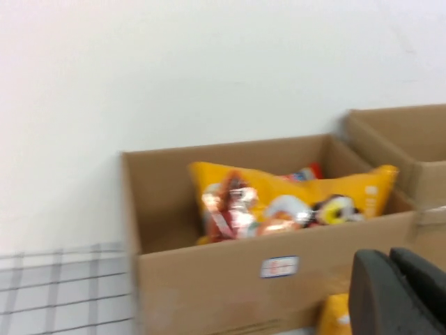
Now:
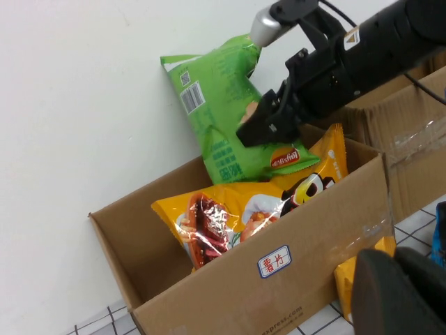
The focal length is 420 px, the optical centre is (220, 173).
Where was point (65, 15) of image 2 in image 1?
out of view
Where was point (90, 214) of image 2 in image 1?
[123, 152]
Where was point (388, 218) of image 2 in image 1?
hidden
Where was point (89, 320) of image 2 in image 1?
[75, 250]
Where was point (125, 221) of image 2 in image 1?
[148, 173]
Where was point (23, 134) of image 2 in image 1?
[95, 52]
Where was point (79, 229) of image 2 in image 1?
[104, 162]
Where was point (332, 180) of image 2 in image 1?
[361, 213]
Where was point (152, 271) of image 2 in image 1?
[151, 229]
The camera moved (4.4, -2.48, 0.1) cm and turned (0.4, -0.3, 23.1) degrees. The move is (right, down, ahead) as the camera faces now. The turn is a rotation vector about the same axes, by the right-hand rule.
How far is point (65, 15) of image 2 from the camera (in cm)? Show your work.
Match in image 1: out of view, so can't triangulate
Depth ≈ 47.9 cm
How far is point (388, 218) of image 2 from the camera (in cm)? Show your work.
Match in image 1: hidden, so can't triangulate
Depth ≈ 50.0 cm
